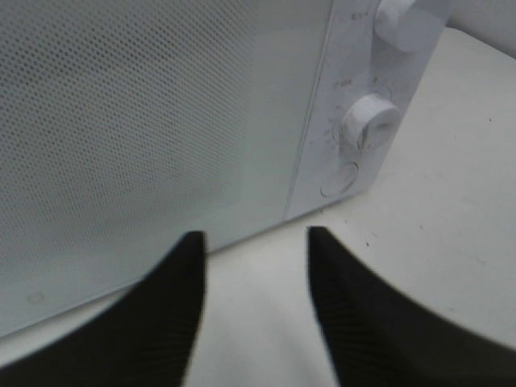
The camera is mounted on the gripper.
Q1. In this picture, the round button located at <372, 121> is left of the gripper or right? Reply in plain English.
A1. The lateral correction needed for the round button located at <372, 121> is to the right.

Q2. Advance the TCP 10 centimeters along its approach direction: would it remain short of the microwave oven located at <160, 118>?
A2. No.

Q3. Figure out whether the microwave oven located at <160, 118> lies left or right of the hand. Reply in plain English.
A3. The microwave oven located at <160, 118> lies to the gripper's left.

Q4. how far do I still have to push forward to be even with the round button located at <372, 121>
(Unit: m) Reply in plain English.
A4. The fingertips would come level with the round button located at <372, 121> after a forward move of 0.128 meters.

